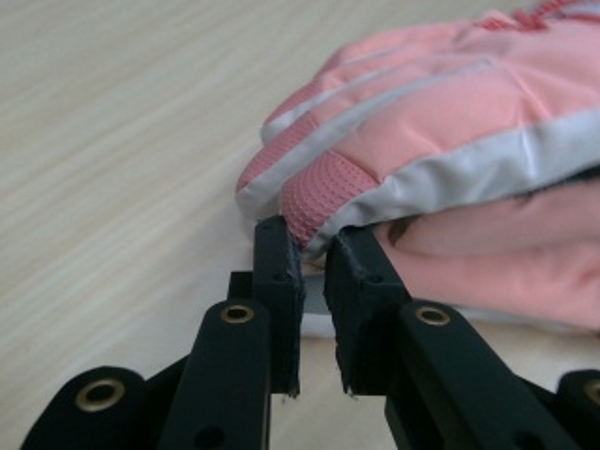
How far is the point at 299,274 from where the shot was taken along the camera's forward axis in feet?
0.30

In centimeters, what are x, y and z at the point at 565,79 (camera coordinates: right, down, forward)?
(6.4, -3.5, 10.1)

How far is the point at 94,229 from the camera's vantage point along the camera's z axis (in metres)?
0.20

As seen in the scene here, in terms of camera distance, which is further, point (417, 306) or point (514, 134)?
point (514, 134)

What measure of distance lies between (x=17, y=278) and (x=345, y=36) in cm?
25.3

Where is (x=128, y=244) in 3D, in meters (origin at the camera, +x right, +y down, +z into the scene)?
(-0.086, 0.010, 0.199)

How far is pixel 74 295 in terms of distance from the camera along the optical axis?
0.18 meters

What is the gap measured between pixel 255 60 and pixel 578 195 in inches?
8.39

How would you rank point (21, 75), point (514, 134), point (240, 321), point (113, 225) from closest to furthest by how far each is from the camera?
point (240, 321)
point (514, 134)
point (113, 225)
point (21, 75)

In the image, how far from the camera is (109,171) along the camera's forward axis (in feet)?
0.72

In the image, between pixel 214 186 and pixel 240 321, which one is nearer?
pixel 240 321

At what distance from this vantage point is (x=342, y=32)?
0.958ft

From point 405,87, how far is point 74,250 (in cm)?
17.1

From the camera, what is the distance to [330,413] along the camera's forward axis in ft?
0.55

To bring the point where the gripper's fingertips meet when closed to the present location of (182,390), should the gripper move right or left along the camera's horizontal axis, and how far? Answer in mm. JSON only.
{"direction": "left", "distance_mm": 18}

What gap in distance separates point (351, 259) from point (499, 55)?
0.252 feet

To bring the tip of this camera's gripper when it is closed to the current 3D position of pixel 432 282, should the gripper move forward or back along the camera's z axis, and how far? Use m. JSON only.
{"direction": "forward", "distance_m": 0.057}

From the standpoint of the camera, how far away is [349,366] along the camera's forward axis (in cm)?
8.2

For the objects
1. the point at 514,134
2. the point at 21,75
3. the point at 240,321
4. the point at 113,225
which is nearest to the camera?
the point at 240,321

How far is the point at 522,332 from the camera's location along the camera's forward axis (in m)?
0.18

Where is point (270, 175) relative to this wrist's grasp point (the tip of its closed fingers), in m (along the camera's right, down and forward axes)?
(-0.012, -0.024, 0.017)

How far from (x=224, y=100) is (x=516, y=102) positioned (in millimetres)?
189

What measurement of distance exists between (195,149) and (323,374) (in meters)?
0.14

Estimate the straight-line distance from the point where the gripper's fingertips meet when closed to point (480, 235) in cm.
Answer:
6.0

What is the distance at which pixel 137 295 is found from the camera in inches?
7.33

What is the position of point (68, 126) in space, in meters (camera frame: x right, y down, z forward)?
(-0.140, -0.059, 0.236)

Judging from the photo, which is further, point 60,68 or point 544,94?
point 60,68
